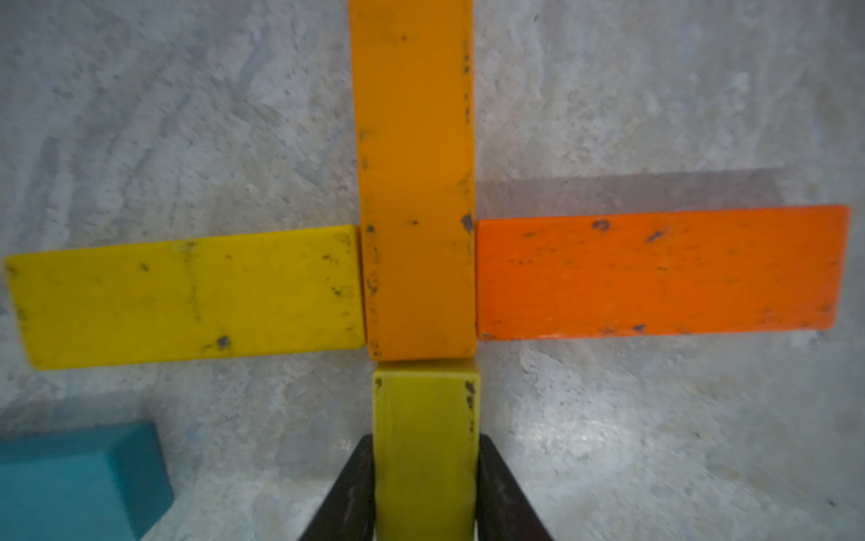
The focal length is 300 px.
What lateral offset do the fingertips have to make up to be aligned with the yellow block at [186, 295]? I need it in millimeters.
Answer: 60 millimeters to the left
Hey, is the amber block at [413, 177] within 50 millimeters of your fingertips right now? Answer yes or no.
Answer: No
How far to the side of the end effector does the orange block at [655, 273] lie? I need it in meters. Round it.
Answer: 0.06 meters to the right
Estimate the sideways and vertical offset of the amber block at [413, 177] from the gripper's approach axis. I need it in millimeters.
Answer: 3 millimeters to the left, 75 millimeters up
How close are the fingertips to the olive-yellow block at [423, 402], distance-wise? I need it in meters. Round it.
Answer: About 0.03 meters
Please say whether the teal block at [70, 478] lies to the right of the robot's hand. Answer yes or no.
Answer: No
